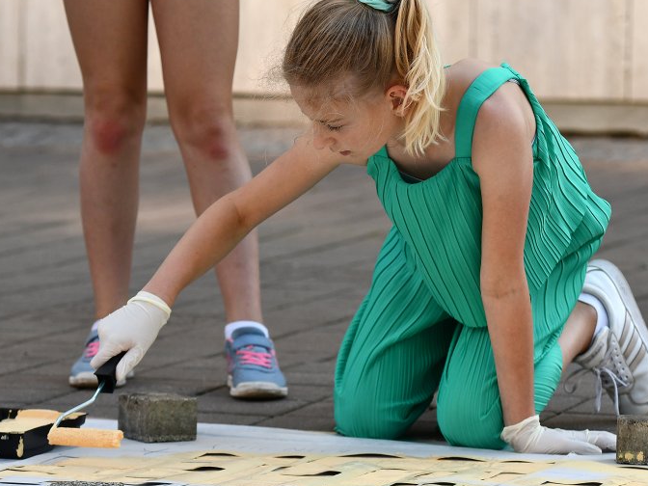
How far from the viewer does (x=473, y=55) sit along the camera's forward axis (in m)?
18.1

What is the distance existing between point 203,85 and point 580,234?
1.14 metres

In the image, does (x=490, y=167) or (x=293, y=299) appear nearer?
(x=490, y=167)

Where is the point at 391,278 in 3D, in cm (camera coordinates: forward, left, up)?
(653, -14, -8)

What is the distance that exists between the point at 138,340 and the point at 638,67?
40.9 ft

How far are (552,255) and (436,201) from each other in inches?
18.2

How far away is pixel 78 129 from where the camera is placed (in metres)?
18.7

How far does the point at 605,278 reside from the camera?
666 centimetres

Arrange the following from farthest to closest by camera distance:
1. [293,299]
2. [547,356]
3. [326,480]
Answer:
[293,299] > [547,356] > [326,480]

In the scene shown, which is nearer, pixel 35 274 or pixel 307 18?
pixel 307 18

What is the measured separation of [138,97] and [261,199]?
4.92ft

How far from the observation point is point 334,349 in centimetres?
789

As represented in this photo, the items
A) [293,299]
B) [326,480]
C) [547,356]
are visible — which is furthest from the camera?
[293,299]

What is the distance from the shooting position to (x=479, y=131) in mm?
5600

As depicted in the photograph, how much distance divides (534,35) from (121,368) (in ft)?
41.5

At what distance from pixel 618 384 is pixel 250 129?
12343 mm

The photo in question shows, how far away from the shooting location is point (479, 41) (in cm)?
1810

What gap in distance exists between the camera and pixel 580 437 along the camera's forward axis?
581cm

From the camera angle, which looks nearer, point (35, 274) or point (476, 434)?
point (476, 434)

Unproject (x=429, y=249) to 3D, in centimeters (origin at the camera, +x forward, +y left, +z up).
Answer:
(599, -21, -1)

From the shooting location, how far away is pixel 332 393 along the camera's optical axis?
6974 millimetres

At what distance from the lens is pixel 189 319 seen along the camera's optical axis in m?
8.74

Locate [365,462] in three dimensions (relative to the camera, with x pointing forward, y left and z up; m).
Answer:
(5.52, -0.08, -0.40)
